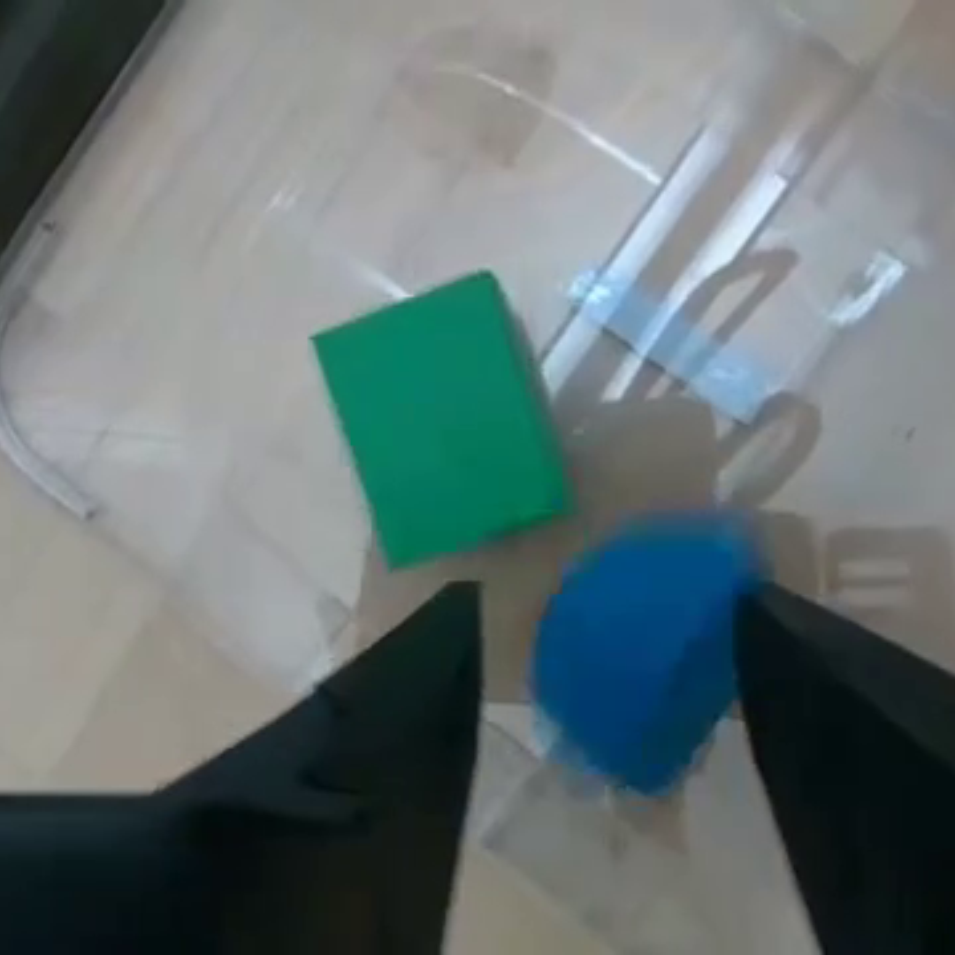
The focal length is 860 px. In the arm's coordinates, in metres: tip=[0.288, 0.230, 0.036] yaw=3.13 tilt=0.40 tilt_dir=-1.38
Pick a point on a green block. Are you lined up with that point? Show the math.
Green block: pixel (428, 370)
Spot straight below the gripper: (606, 636)
Error right in the picture: about -0.025 m
Error up in the picture: about 0.037 m
Picture right, in the arm's axes = (cos(yaw), sin(yaw)) = (cos(3.13), sin(3.13)) = (-1.000, 0.012)
Picture up, in the arm's axes = (-sin(yaw), cos(yaw)) = (-0.012, -1.000)
Move = error right * picture right + error up * picture up = -0.025 * (-1.000, 0.012) + 0.037 * (-0.012, -1.000) = (0.025, -0.037) m
Target = tip + move = (0.288, 0.230) + (0.025, -0.037) = (0.313, 0.193) m
Distance to move = sqrt(0.025^2 + (-0.037)^2) = 0.045 m
Lined up (within 0.02 m)? 0.045 >= 0.02, so no
